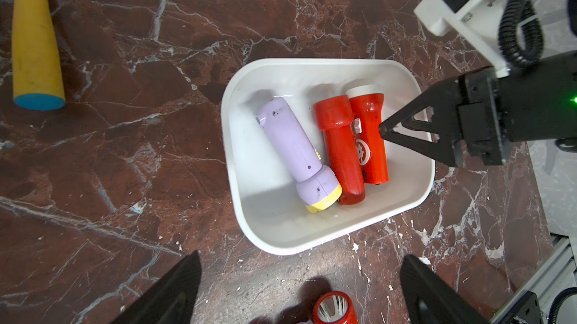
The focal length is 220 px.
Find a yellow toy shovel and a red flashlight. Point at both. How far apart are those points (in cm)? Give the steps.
Yellow toy shovel: at (37, 75), depth ≈ 16.2 cm
Red flashlight: at (333, 111), depth ≈ 25.2 cm
Gap across the image ≈ 23.0 cm
Depth gap = 25.2 - 16.2 = 9.0 cm
Total distance = sqrt(gap across the image^2 + depth gap^2) = sqrt(23.0^2 + 9.0^2) = 24.7 cm
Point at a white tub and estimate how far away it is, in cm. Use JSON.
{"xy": [269, 77], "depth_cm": 22.2}
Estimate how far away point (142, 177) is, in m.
0.208
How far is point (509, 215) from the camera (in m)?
0.449
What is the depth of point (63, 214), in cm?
18.3
